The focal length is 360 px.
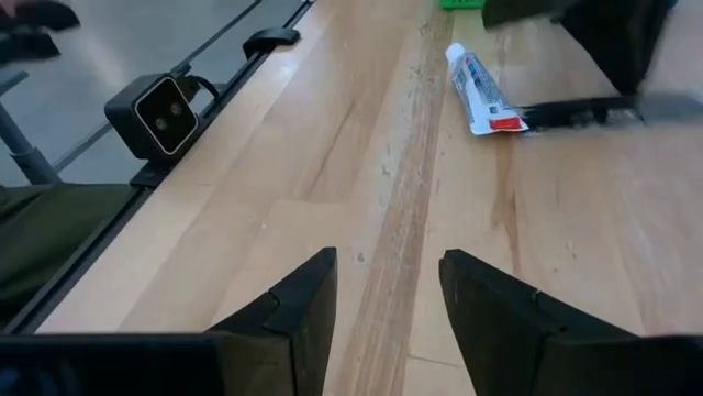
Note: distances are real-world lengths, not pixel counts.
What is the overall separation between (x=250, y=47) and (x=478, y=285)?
38.7cm

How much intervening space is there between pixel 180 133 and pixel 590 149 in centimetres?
27.4

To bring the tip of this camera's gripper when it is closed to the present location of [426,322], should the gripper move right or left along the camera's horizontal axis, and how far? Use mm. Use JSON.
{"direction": "right", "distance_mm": 23}

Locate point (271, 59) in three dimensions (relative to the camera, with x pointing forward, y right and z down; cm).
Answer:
(36.0, -8.0, -14.2)

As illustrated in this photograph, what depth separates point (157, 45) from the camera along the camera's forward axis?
2.254 metres

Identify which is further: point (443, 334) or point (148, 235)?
point (148, 235)

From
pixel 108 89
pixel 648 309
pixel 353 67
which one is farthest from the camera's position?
pixel 108 89

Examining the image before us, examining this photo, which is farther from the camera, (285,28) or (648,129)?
(285,28)

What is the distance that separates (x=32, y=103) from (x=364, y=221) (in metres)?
2.486

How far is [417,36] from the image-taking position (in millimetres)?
355

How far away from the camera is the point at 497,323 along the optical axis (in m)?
0.073

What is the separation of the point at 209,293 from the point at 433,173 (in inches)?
5.68

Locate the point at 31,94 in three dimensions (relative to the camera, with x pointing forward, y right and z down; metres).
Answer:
(1.994, -1.794, -0.600)

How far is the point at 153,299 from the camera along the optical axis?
18.5 cm

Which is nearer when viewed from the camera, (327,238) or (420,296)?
(420,296)

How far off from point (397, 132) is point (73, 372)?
0.771ft

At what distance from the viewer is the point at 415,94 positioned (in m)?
0.284

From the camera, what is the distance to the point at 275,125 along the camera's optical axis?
0.915 feet

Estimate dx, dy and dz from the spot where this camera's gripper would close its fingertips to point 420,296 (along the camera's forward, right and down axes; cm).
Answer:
(5.8, 2.2, 2.6)

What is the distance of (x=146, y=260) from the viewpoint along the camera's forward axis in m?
0.203

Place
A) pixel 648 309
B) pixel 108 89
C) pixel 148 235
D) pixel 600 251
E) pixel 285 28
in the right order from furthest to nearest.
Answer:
pixel 108 89 > pixel 285 28 > pixel 148 235 > pixel 600 251 > pixel 648 309

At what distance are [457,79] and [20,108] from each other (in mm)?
2495

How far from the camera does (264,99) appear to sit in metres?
0.309

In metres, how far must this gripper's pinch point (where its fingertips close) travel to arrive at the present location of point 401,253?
0.077

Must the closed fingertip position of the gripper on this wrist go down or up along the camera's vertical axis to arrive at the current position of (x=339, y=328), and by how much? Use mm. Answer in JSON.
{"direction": "down", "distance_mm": 39}

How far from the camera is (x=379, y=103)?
0.922 ft

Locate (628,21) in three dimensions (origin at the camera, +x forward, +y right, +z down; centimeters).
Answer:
(22.0, 17.2, -11.1)
